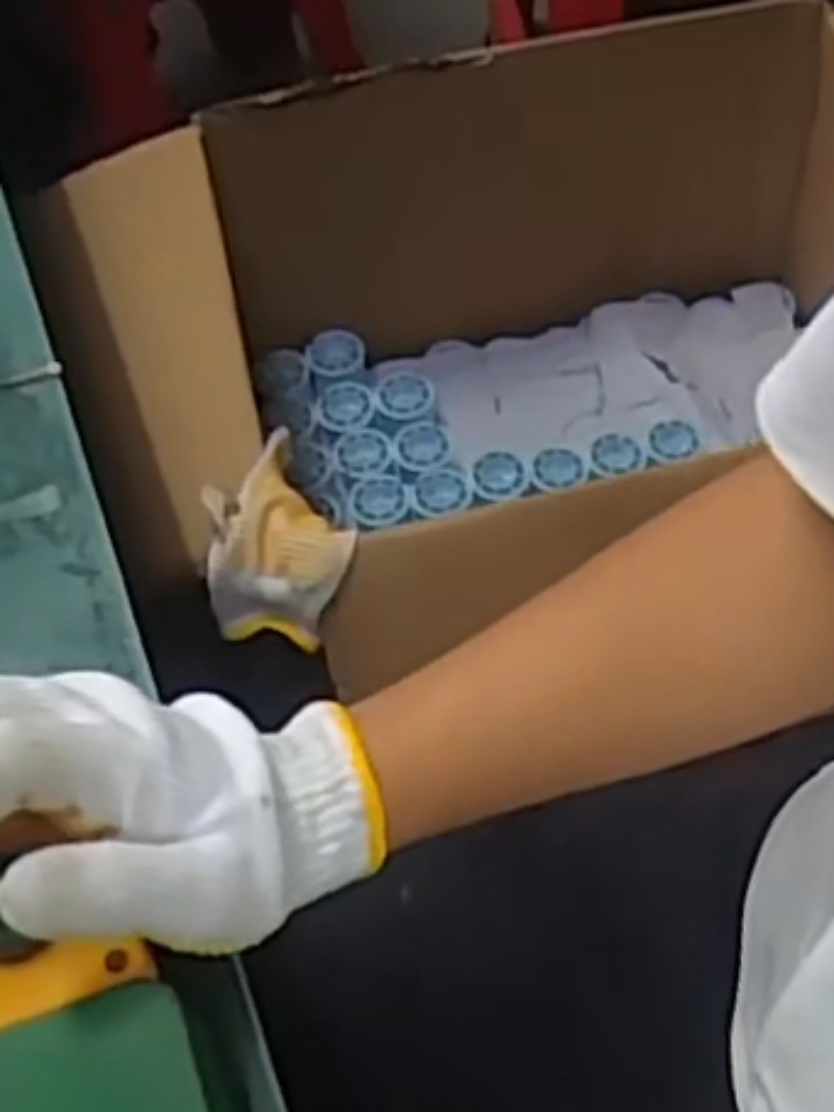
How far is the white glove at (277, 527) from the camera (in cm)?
93.1
